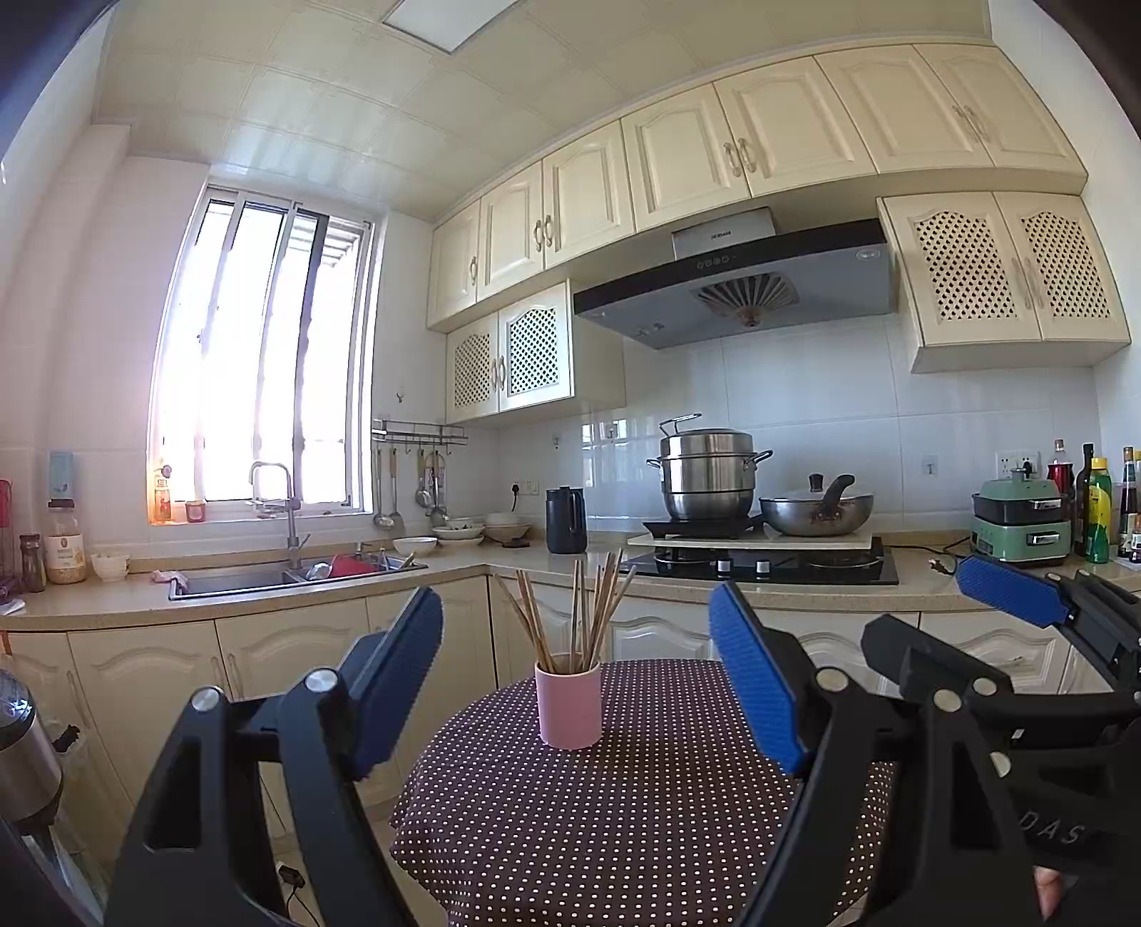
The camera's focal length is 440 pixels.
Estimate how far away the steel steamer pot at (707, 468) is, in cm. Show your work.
Physical size ≈ 28.7 cm
Opposite edges: (659, 454), (753, 492)
Size in the image = √((753 − 659)² + (492 − 454)²) = 101 px
Depth = focal length × physical size ÷ size in the image = 440 × 28.7 ÷ 101 = 125.0 cm
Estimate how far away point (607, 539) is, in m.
1.694
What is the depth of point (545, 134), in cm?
134.6
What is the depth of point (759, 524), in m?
1.220
